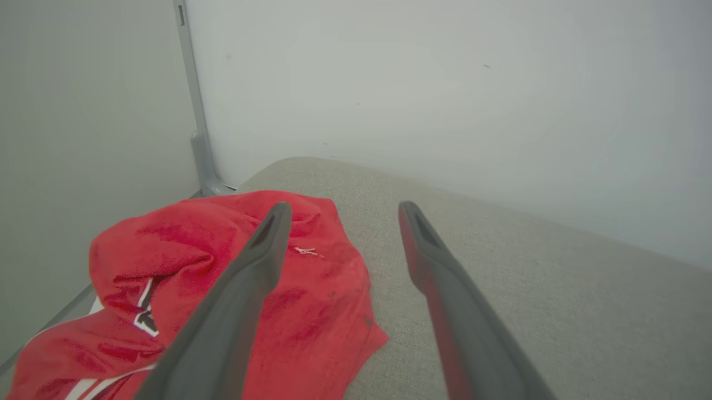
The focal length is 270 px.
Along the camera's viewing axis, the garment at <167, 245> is 19.3cm out.
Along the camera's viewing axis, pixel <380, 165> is 61.5cm out.
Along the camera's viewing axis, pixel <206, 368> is 5.2cm out.
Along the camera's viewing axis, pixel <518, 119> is 47.8cm out.
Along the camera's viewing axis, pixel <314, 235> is 25.0cm out.
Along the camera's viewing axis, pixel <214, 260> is 20.0cm out.
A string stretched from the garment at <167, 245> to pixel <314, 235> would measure 11.3cm.
